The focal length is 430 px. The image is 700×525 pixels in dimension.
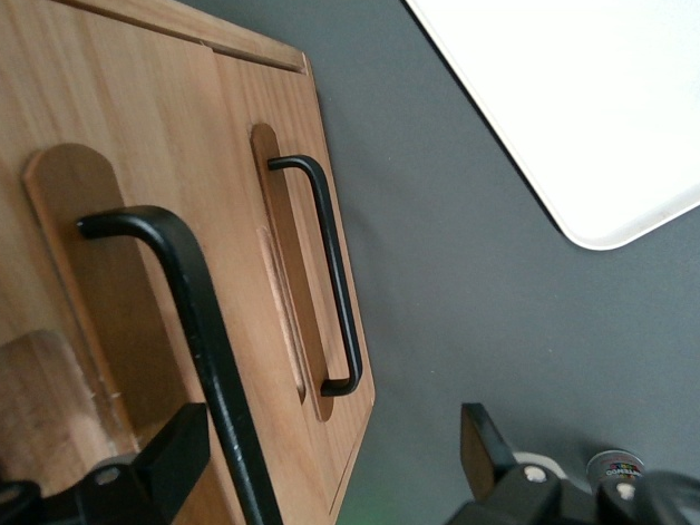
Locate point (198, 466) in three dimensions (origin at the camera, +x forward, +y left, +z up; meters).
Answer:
(0.134, 0.047, -0.064)

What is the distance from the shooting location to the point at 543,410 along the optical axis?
418 mm

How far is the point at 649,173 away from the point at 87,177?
1.216 ft

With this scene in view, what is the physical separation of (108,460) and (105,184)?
3.34 inches

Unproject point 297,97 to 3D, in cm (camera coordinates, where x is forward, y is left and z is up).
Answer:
(32.7, 4.0, 12.5)

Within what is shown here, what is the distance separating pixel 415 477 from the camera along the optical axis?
1.597 ft

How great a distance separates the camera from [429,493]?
489 mm

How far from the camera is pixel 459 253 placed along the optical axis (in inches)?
15.32

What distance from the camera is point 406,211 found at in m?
0.390

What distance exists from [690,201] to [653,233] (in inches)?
1.33

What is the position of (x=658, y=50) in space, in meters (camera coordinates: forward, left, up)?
(0.302, -0.220, 0.152)

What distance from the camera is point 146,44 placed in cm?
17.2

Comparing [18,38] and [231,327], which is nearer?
[18,38]

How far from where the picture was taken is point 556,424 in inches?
16.49

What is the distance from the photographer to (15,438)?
0.115 meters

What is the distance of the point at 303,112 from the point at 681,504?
1.041 ft

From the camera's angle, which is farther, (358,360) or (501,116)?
(501,116)

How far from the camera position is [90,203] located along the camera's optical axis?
0.135 m

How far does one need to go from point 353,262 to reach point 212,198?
228 mm

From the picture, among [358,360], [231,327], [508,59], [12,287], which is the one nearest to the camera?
[12,287]

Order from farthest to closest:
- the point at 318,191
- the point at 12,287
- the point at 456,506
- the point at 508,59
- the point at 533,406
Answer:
the point at 456,506 → the point at 533,406 → the point at 508,59 → the point at 318,191 → the point at 12,287

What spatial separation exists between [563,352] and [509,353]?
0.047m

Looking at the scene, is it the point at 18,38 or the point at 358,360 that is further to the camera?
the point at 358,360
